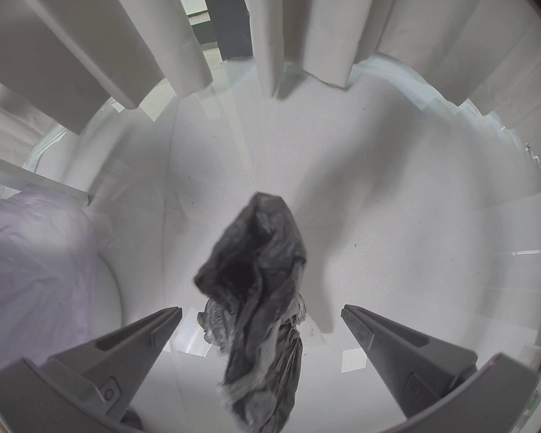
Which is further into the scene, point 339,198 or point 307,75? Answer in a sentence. Point 307,75 sits farther back.
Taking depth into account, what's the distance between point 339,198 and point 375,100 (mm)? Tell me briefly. Estimated: 226mm.
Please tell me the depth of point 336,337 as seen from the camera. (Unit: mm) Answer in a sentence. It's roughly 198mm from the lens.
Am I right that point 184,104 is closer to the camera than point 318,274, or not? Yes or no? No
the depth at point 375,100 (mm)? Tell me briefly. Roughly 269mm from the viewpoint.
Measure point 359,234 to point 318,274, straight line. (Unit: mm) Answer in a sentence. It's about 79mm.
